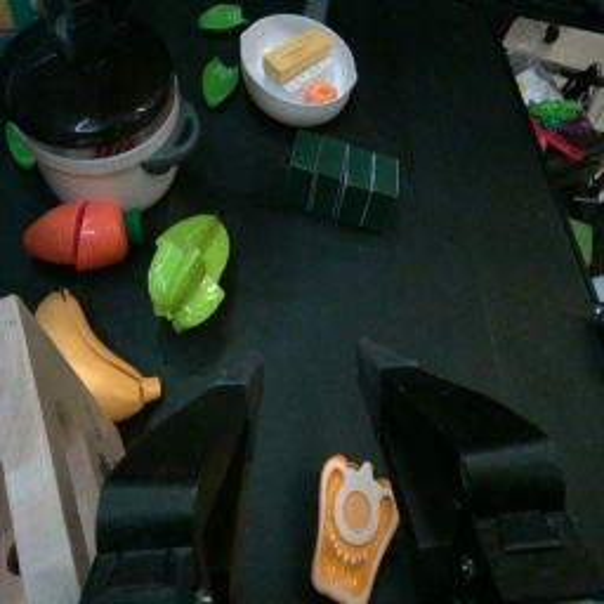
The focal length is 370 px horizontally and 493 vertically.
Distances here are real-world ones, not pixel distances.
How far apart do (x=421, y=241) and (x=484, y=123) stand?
16.9 cm

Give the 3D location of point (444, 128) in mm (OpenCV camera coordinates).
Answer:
(155, -145, 404)

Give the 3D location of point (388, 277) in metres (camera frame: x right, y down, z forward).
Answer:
(0.072, -0.018, 0.317)

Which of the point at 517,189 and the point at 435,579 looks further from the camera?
the point at 517,189

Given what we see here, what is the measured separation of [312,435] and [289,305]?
7.9 cm

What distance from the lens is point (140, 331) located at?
269 mm

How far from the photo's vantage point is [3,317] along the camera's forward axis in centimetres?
12.3

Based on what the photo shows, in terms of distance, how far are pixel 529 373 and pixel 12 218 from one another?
1.393 ft

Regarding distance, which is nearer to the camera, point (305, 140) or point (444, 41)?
point (305, 140)

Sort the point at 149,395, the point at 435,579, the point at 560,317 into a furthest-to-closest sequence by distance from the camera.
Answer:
the point at 560,317 > the point at 149,395 > the point at 435,579

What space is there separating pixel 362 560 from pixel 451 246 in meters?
0.225

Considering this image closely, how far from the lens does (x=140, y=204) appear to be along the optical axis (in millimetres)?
288

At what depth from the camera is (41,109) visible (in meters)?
0.238

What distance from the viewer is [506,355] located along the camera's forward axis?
30.4cm

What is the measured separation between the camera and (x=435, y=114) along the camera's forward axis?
0.411m

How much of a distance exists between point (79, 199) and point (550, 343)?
387mm

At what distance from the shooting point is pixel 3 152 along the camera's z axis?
12.31 inches

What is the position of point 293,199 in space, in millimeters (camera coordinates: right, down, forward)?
(-8, -69, 325)

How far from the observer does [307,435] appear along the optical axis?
10.14 inches

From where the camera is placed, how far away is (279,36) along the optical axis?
0.396 meters

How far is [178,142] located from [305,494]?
0.693 ft

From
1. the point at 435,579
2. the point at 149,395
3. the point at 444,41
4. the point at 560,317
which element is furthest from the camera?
the point at 444,41

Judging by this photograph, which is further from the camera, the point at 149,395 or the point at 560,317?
the point at 560,317
